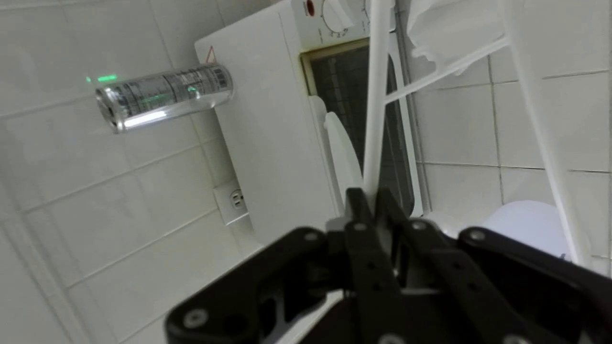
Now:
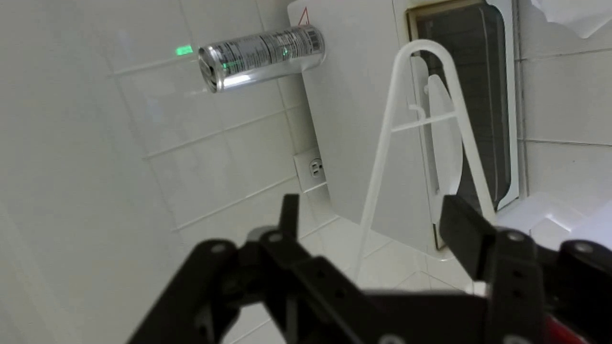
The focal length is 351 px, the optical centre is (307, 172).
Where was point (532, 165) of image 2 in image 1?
[432, 184]
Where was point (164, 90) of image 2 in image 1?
[62, 131]
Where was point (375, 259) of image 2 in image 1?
hidden
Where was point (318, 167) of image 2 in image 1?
[239, 198]
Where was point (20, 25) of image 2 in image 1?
out of view
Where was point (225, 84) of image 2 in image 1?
[127, 124]
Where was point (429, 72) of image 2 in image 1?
[327, 109]
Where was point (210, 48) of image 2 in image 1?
[107, 89]
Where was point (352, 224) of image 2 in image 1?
hidden
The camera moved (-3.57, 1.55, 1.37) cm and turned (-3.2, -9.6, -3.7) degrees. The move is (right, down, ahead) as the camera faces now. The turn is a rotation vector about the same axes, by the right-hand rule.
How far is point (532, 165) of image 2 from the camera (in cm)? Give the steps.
Same point in image 1: (432, 184)
Lens distortion: small
Without the rotation = (432, 184) rotated by (3.2, 9.6, 3.7) degrees = (502, 175)
Disparity in x = 502 - 532 = -30 px
Pixels from centre = 502 - 307 = 195 px
Depth = (focal length * move right - pixels from centre * move ahead) / disparity = (351 * (-3.57) - 195 * 1.37) / (-30) = (-1253.07 - 267.15) / (-30) = -1520.22 / (-30) = 50.7 cm
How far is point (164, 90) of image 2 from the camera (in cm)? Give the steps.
Same point in image 1: (62, 131)
Lens distortion: small
Without the rotation = (62, 131) rotated by (3.2, 9.6, 3.7) degrees = (143, 103)
Disparity in x = 143 - 164 = -21 px
Pixels from centre = 143 - 307 = -164 px
Depth = (focal length * move right - pixels from centre * move ahead) / disparity = (351 * (-3.57) - (-164) * 1.37) / (-21) = (-1253.07 - (-224.68)) / (-21) = -1028.39 / (-21) = 49.0 cm
